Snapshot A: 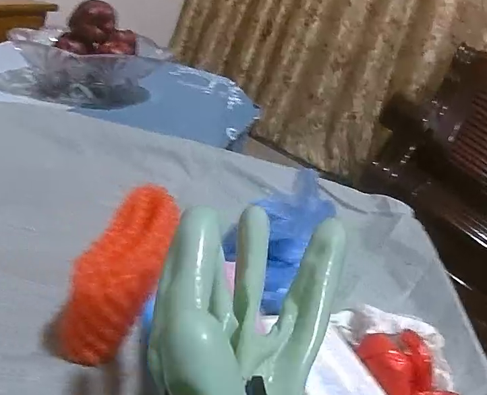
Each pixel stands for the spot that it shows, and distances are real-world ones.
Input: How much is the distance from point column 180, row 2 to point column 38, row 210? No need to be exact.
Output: 242 centimetres
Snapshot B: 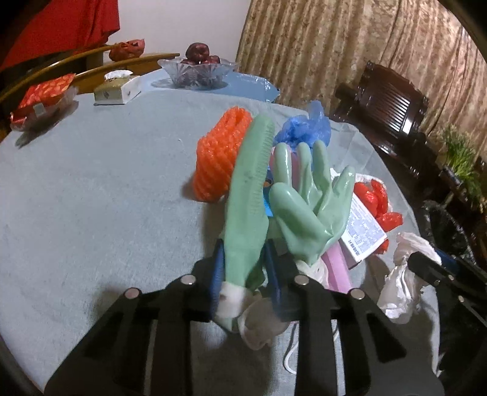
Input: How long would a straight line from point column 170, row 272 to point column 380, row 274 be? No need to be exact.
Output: 21 centimetres
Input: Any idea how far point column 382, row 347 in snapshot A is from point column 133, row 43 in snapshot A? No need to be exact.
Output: 60 centimetres
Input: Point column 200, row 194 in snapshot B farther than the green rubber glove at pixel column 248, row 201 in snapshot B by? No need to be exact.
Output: 7 centimetres
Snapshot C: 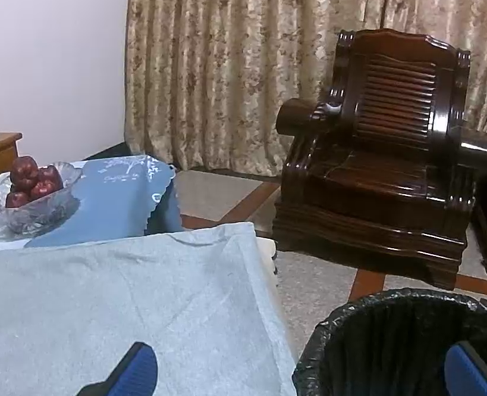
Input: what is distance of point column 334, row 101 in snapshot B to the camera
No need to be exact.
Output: 166 centimetres
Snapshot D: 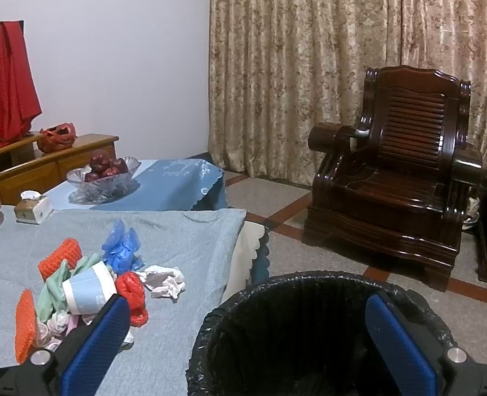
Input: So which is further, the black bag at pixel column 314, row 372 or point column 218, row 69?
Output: point column 218, row 69
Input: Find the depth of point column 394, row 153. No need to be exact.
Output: 159 centimetres
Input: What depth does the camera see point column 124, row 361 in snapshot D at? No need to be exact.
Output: 32 centimetres
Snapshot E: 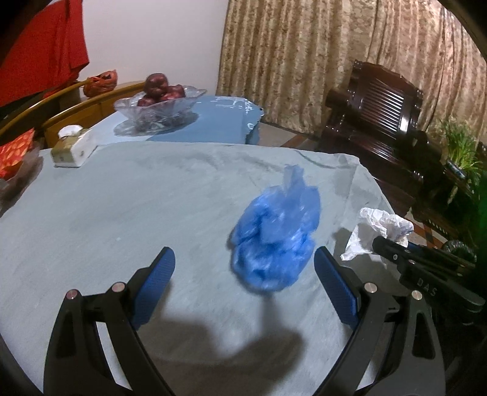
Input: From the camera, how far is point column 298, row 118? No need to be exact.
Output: 185 centimetres
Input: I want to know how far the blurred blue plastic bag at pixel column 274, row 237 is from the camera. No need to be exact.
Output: 15 centimetres
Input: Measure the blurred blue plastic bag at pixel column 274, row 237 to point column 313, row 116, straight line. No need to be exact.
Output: 197 centimetres
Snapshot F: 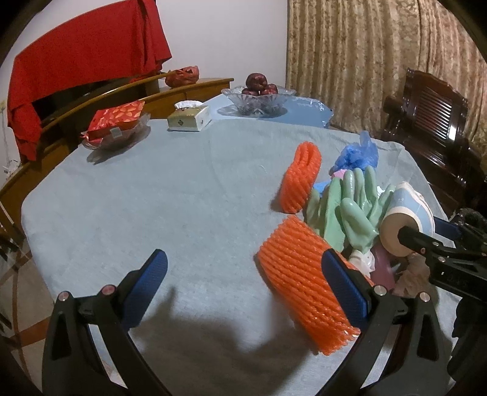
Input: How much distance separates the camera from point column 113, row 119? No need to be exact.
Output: 44 centimetres
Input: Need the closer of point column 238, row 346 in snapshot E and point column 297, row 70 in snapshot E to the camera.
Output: point column 238, row 346 in snapshot E
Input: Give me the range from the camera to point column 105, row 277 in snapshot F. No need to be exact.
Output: 18 centimetres
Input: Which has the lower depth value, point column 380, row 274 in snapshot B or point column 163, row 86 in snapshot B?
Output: point column 380, row 274 in snapshot B
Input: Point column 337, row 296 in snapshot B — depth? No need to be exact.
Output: 7 centimetres
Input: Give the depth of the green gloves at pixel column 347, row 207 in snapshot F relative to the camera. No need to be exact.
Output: 17 centimetres
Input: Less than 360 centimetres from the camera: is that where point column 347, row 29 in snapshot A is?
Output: yes
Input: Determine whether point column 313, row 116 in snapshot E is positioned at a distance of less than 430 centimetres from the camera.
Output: yes
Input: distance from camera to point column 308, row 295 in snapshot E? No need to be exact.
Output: 16 centimetres
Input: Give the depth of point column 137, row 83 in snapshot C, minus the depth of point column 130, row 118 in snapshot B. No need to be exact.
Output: 226 centimetres
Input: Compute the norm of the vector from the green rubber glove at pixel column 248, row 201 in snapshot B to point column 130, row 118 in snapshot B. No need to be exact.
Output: 33 centimetres
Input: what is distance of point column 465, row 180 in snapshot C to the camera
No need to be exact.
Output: 119 centimetres
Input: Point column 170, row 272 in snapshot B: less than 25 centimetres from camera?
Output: yes
